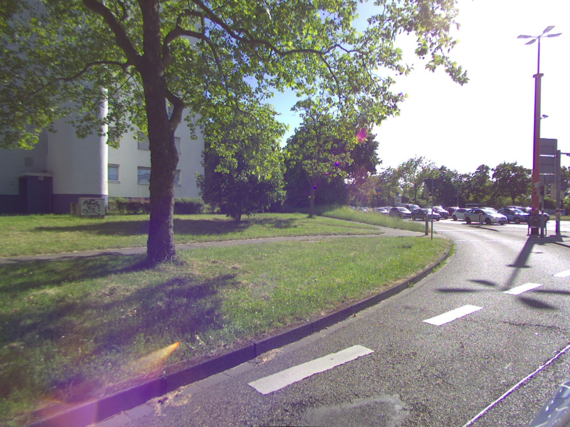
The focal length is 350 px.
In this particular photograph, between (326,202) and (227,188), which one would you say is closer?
(227,188)

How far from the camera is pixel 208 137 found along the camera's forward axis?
13439mm

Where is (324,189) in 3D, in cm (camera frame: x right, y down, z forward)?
(450, -259, 3986)

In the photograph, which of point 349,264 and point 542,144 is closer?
point 349,264

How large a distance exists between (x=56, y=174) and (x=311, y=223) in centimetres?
1585

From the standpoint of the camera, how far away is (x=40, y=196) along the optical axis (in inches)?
864

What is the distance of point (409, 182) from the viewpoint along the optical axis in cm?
7148

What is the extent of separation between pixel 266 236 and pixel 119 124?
8.12 m

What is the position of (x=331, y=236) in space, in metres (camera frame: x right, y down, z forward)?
(2.31, 1.07, 17.49)

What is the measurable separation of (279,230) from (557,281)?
44.2 ft

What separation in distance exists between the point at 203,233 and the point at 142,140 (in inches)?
652

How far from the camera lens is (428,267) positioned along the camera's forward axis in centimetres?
864

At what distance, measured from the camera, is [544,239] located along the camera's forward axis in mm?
17646

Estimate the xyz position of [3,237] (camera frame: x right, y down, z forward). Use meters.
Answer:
(-9.28, 0.78, 11.78)

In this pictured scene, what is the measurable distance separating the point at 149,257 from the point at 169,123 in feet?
9.71

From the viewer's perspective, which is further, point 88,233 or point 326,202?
point 326,202

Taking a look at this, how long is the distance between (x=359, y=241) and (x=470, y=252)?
4.06 meters

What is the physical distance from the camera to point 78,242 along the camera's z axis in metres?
11.8

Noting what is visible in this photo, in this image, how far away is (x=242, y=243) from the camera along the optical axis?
1353 cm

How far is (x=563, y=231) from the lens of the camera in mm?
23528

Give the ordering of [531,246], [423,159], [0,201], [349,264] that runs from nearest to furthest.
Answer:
[349,264]
[531,246]
[0,201]
[423,159]

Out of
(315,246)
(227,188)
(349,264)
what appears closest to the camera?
(349,264)

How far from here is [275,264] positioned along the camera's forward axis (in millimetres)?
8459
